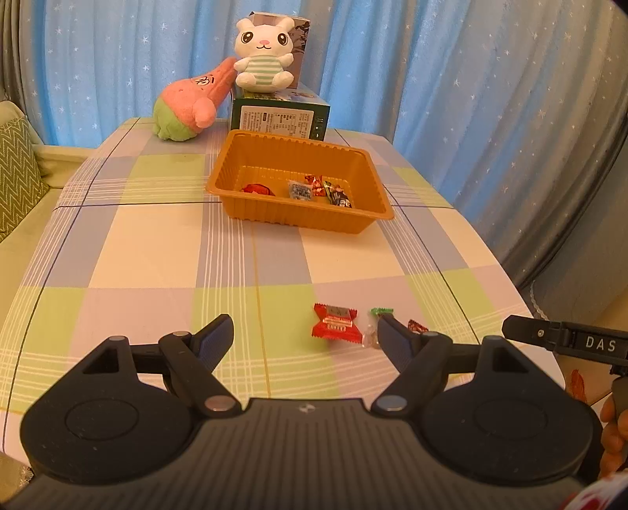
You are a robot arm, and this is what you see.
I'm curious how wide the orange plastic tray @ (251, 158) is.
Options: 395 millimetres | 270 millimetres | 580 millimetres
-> 270 millimetres
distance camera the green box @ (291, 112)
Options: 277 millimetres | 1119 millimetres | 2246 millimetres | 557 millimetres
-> 557 millimetres
